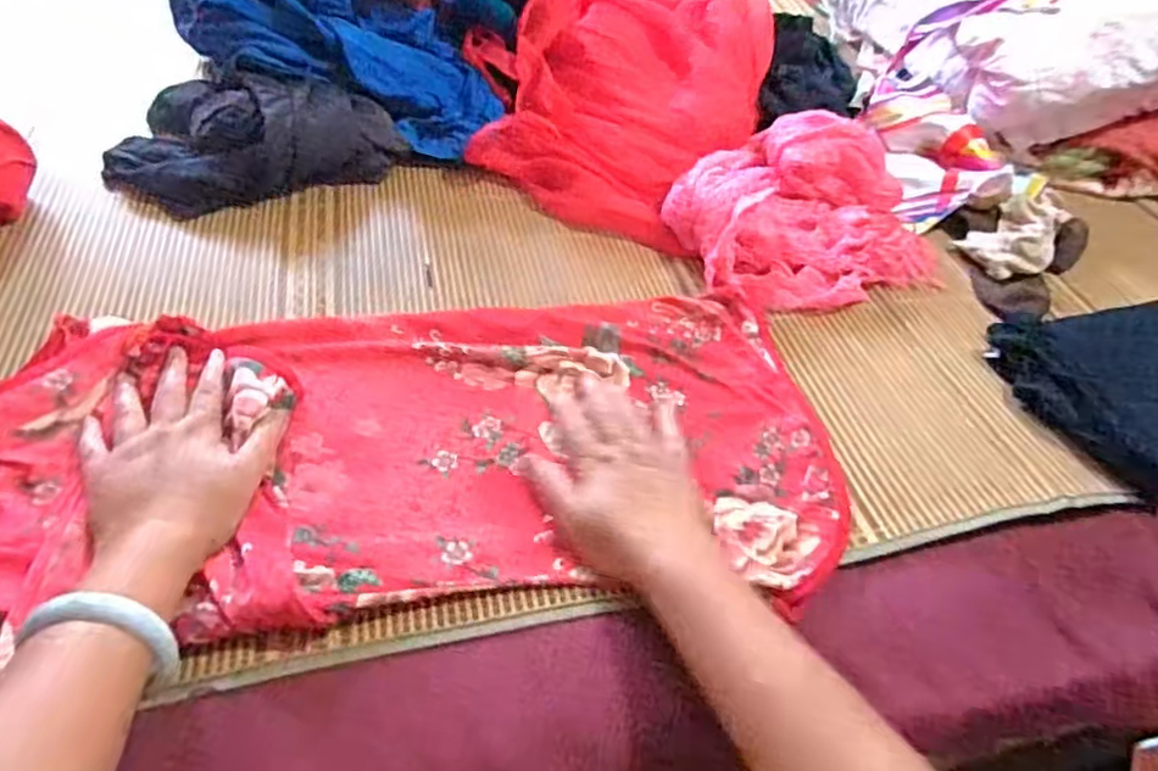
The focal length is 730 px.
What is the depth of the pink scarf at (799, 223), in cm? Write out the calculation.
Endpoints: (703, 278), (900, 184)
Physical span ≈ 21.3 cm
Span in pixels = √((900 - 703)² + (278 - 184)²) = 218 px
Distance = focal length × physical span / span in pixels = 730 × 21.3 / 218 = 71.3 cm
